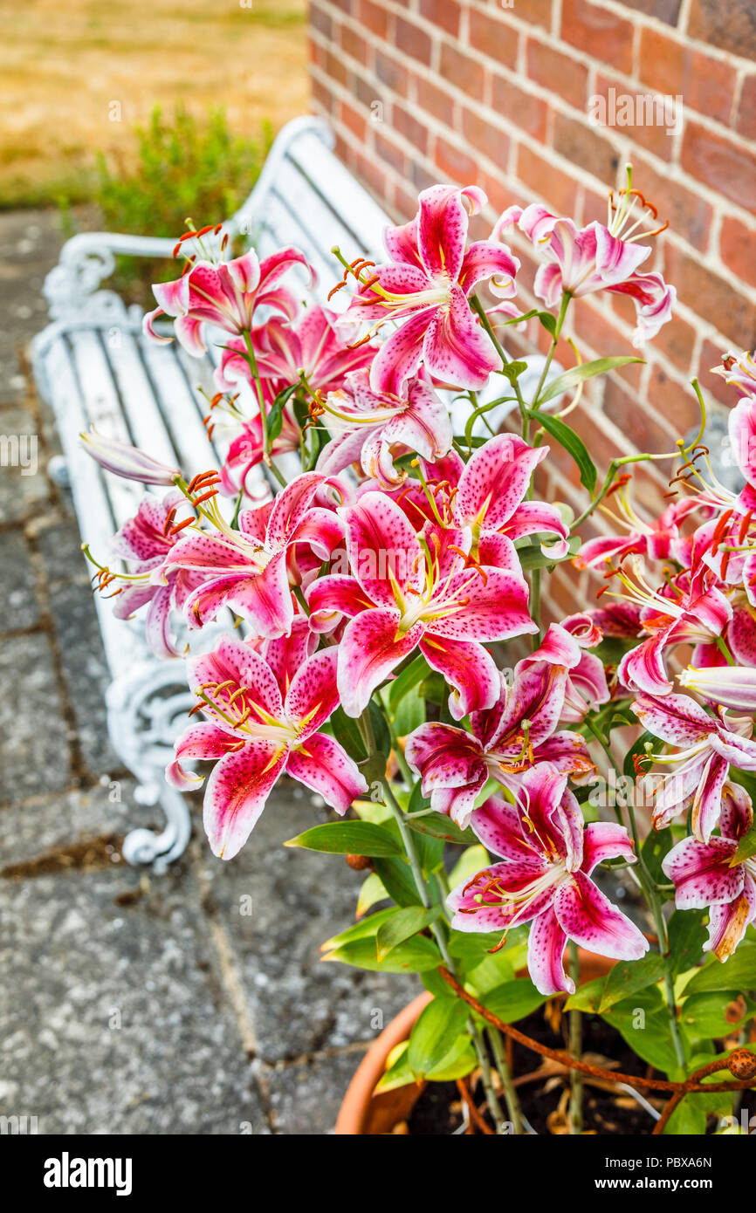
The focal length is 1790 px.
How far are the green stem at <436, 927> and the stone paving slab at <295, 934> from each other? Answer: 0.60 m
Depth to the white metal bench at <171, 415>, please. Answer: 2.21 m
Please report the distance between the lens and the terracotta plant pot at <405, 1099>. Answer: 1.53 m
